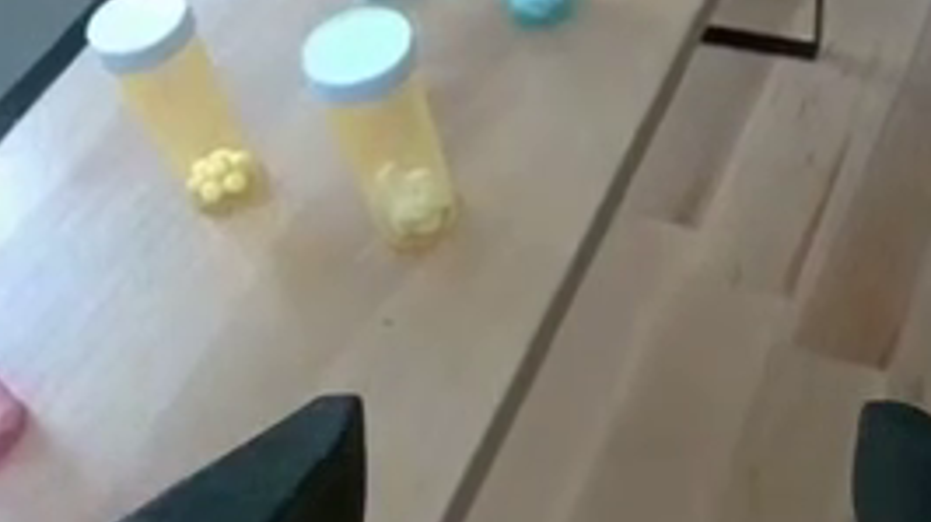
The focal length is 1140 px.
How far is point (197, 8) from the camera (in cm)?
38.9
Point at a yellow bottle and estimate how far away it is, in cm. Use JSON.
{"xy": [362, 78], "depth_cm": 25.6}
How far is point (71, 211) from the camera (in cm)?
33.6
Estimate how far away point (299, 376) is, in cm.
28.6
